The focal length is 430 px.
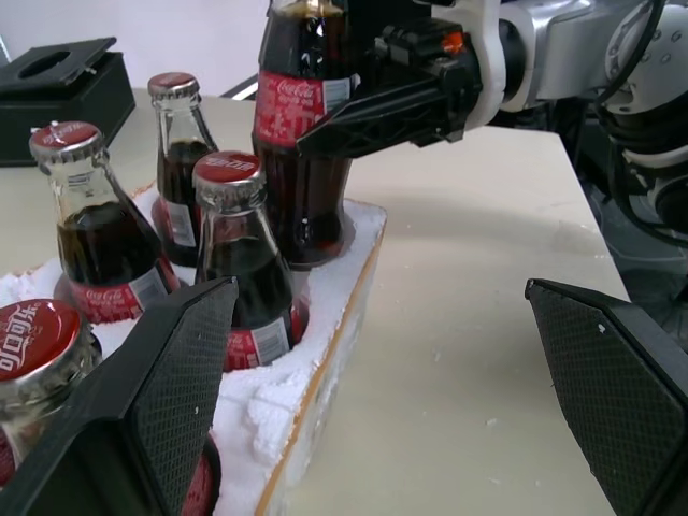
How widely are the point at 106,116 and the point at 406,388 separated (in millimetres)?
528

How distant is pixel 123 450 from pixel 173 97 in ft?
0.752

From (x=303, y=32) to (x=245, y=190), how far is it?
0.256ft

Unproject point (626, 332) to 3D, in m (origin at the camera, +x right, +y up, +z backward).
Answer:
(0.046, -0.012, -0.068)

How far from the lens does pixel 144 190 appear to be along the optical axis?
29.2 cm

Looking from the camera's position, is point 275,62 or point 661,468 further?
point 275,62

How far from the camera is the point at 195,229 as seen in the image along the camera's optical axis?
27.7 cm

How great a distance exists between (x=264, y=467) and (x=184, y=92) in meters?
0.202

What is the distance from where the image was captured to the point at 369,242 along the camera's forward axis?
0.267 m

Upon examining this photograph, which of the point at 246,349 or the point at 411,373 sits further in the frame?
the point at 411,373

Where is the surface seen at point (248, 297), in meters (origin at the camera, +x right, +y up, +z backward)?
(-0.041, -0.017, -0.190)

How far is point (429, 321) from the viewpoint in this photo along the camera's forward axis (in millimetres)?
344

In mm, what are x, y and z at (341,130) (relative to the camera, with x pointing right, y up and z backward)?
(0, 59, -196)

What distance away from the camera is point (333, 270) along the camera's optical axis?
0.247 metres

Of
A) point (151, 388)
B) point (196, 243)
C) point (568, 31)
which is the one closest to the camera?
point (151, 388)

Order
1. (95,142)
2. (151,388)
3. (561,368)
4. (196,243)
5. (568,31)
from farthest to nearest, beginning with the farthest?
1. (196,243)
2. (568,31)
3. (95,142)
4. (561,368)
5. (151,388)

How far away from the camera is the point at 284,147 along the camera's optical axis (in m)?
0.211

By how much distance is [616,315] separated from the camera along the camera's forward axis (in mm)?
71

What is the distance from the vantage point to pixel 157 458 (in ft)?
0.204

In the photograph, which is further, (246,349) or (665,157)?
(665,157)

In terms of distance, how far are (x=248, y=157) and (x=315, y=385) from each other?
107 mm

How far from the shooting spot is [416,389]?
0.297 m

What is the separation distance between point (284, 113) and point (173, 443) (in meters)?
0.167
